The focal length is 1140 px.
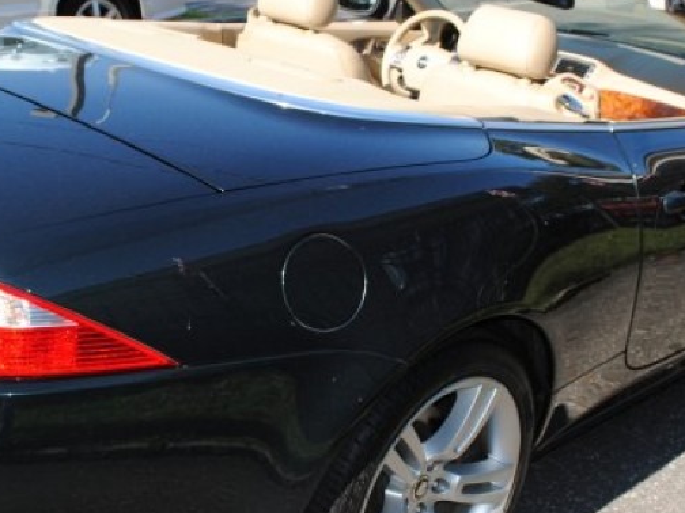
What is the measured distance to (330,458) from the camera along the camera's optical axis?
2.22m

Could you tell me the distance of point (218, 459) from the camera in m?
2.07

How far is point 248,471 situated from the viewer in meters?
2.11

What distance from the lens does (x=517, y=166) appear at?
2654mm

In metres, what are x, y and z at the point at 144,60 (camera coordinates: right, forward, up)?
(-0.51, 2.91, 0.50)

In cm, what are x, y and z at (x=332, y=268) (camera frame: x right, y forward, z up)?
(-2, 219, -2)

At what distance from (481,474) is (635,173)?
2.84 feet

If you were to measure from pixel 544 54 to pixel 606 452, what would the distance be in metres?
1.27

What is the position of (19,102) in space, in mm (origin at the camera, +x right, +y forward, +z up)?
(-719, 2517, 343)

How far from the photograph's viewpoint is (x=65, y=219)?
1.99 metres

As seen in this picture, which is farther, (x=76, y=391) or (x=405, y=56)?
(x=405, y=56)

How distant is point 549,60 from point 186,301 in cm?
148

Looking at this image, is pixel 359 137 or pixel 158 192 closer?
pixel 158 192

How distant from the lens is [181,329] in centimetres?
199

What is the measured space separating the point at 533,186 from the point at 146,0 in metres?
7.04

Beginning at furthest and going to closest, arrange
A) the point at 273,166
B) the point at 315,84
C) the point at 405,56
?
the point at 405,56
the point at 315,84
the point at 273,166

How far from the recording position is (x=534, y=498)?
325 centimetres

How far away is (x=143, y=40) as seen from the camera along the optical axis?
3.12m

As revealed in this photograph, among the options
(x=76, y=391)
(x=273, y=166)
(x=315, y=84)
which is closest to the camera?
(x=76, y=391)

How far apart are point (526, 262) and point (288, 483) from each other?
771mm

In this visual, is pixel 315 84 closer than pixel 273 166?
No

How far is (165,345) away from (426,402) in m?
0.66

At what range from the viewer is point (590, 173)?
9.21ft
